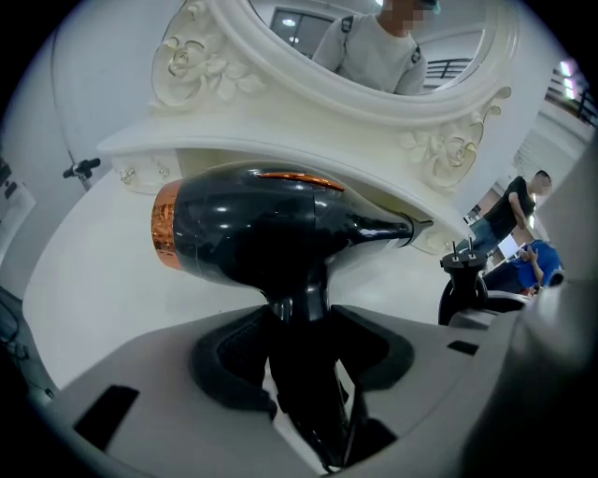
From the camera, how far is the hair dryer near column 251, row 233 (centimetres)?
about 6.3 centimetres
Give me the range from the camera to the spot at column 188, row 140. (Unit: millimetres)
about 106 millimetres
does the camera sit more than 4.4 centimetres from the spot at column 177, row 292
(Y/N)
Y
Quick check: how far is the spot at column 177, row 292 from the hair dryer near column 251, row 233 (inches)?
about 4.4 inches
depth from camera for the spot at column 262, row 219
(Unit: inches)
about 2.5 inches
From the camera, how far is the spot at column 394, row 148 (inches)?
about 7.9 inches
